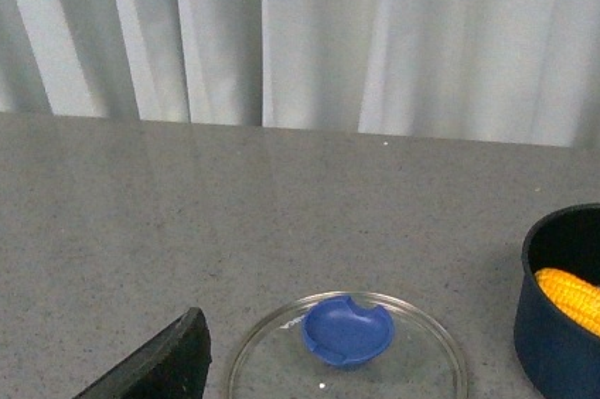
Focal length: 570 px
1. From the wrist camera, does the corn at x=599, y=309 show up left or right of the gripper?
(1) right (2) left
1
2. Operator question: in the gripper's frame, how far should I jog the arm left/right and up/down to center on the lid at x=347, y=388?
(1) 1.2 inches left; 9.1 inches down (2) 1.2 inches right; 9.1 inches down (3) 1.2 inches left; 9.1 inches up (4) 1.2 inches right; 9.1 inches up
1
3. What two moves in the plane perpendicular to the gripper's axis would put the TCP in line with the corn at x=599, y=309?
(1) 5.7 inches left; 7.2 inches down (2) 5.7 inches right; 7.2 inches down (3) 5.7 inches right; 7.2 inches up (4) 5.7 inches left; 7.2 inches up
2
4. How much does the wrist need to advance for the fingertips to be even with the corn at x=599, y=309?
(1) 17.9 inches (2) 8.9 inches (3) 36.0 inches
2
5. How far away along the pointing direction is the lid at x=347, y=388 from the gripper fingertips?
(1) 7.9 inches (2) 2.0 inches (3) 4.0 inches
1
